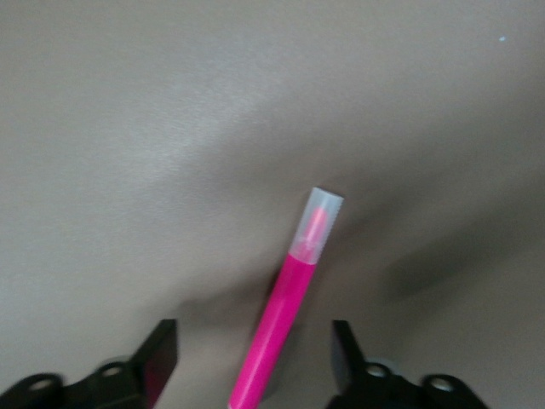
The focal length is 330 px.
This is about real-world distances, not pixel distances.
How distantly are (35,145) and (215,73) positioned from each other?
0.094 meters

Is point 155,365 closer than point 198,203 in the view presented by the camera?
Yes

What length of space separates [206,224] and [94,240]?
0.057m

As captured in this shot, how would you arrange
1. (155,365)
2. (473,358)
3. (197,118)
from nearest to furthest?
1. (155,365)
2. (197,118)
3. (473,358)

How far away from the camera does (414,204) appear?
163 millimetres

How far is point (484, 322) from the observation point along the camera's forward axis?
17.4 centimetres

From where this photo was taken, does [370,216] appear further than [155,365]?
Yes

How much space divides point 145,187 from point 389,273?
13.0 cm

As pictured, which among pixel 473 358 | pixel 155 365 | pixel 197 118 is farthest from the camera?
pixel 473 358

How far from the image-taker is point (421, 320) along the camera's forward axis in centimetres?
17.4

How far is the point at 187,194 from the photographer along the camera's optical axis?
16.2 centimetres

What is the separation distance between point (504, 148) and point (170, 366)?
0.618ft

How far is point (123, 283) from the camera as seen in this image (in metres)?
0.169

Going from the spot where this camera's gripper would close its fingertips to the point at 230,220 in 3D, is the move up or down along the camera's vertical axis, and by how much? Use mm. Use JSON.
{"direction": "up", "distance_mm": 56}

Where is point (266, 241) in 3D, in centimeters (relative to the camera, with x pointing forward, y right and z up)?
(16.6, -0.5, -1.7)

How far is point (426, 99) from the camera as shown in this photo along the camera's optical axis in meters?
0.155

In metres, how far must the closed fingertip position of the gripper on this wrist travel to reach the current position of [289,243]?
0.048

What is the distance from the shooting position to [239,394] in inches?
6.82

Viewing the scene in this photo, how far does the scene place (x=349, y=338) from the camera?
0.442ft

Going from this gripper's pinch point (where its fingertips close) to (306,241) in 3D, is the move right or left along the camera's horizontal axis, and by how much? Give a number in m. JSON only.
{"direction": "right", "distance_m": 0.025}

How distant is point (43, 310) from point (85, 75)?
12.2 cm

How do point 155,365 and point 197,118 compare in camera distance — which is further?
point 197,118

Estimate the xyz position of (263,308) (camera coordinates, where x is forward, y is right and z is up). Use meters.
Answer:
(0.173, -0.006, -0.052)

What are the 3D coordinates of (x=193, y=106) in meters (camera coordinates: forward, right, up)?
(0.155, -0.038, 0.048)

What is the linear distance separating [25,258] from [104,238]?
43 millimetres

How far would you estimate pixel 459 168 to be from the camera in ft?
0.526

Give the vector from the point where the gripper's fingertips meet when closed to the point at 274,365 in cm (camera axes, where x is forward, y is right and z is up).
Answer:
(1.3, 1.0, -2.3)
